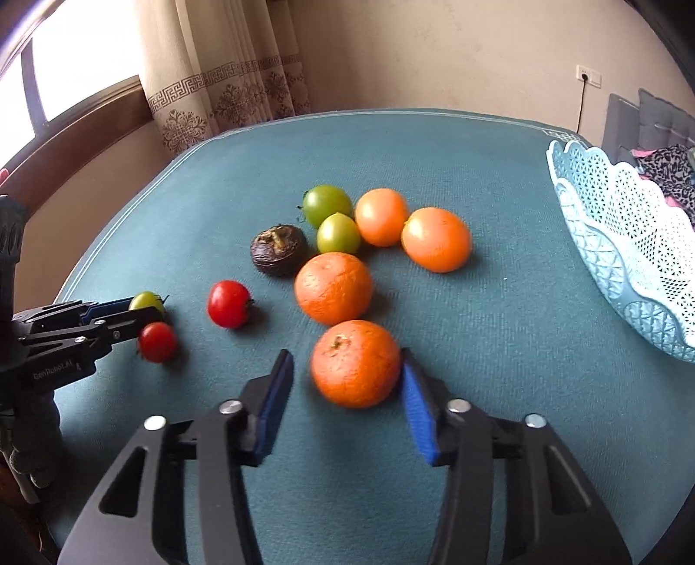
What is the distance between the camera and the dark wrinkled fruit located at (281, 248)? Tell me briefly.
Estimated at 164 mm.
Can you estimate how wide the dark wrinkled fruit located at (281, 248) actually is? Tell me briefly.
Something like 38 mm.
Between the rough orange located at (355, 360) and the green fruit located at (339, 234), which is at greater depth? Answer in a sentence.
The green fruit is further.
